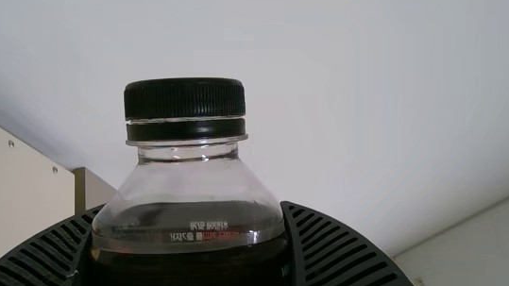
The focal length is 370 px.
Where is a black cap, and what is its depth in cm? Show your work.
Pixel: (193, 98)
Opposite edges: (183, 79), (186, 139)
Span in pixels = √((186 - 183)² + (139 - 79)²) = 60 px
Physical span ≈ 1.6 cm
Distance from the camera = focal length × physical span / span in pixels = 370 × 1.6 / 60 = 9.9 cm
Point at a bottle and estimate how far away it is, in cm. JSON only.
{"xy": [191, 257], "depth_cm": 9.0}
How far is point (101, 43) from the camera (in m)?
0.53
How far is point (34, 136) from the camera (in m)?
0.70
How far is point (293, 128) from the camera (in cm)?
76.6
